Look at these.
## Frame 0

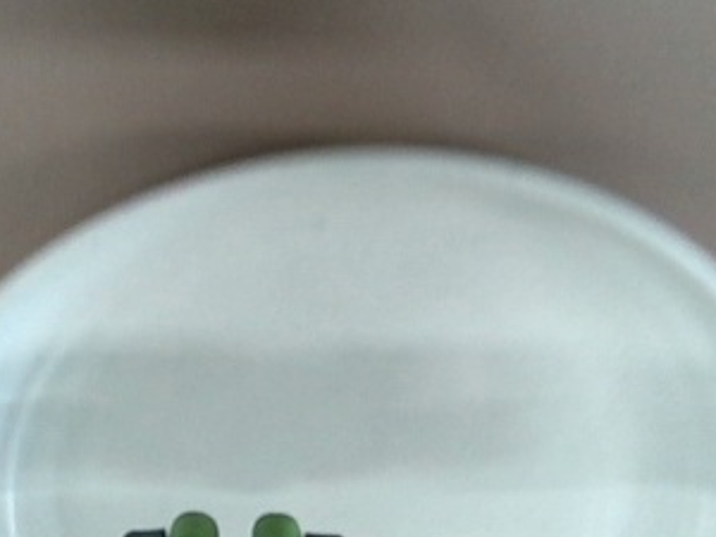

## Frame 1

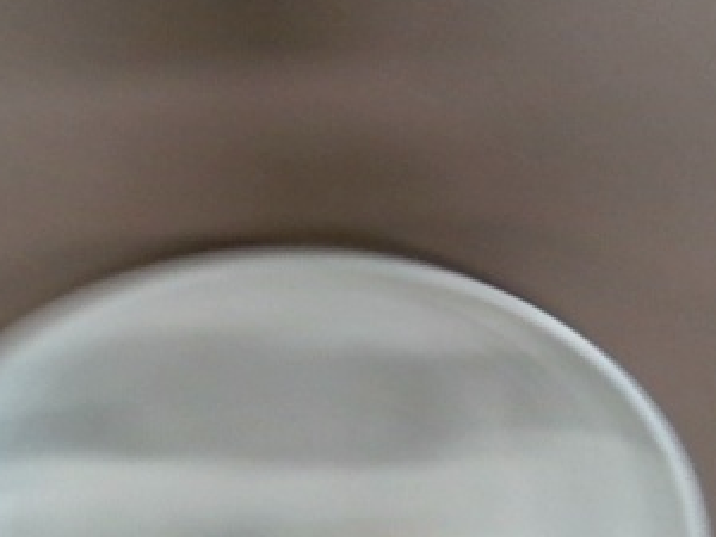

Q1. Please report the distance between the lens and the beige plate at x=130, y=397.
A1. 213 mm

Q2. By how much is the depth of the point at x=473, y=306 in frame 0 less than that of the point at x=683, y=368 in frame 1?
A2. 37 mm

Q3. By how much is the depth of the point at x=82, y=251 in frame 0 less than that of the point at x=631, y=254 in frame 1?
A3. 54 mm

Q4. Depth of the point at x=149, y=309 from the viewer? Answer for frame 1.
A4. 198 mm

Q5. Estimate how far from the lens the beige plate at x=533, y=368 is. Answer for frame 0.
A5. 203 mm

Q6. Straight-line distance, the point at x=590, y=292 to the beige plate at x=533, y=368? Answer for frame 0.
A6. 23 mm

